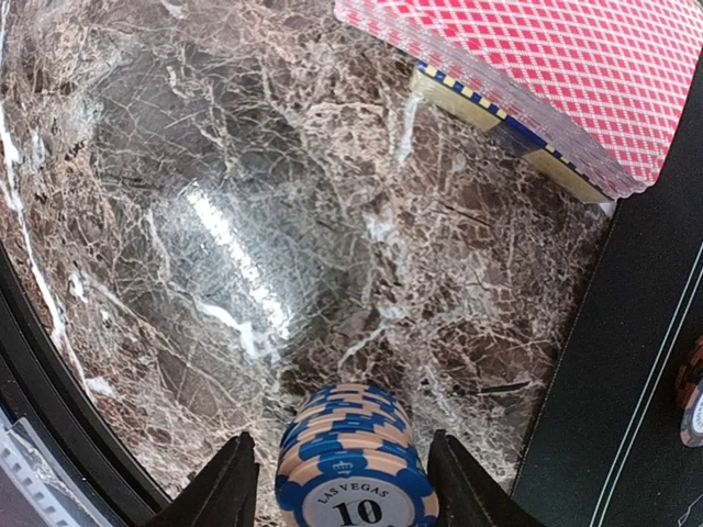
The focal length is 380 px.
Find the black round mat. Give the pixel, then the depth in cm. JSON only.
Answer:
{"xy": [648, 363], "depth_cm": 10.4}

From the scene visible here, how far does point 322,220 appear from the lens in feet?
0.357

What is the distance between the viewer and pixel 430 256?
4.24 inches

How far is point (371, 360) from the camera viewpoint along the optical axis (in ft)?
0.374

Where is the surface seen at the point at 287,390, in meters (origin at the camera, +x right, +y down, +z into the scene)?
(-0.018, 0.041, 0.118)

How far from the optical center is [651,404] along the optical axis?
106mm

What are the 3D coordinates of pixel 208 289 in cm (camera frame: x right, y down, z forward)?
(-4.3, 0.8, 11.5)

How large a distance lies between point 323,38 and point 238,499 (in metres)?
0.131

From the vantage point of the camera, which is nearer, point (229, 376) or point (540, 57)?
point (540, 57)

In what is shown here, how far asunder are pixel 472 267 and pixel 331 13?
0.090 m

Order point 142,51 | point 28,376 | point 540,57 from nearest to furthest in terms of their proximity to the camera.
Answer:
point 540,57 < point 142,51 < point 28,376

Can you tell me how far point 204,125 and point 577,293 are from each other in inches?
5.14

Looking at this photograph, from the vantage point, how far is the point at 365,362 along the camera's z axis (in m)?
0.114

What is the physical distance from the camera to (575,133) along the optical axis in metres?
0.068

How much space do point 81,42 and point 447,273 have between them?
0.532 ft

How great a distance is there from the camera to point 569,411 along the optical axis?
109 mm

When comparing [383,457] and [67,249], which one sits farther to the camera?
[67,249]

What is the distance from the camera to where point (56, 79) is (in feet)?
0.358
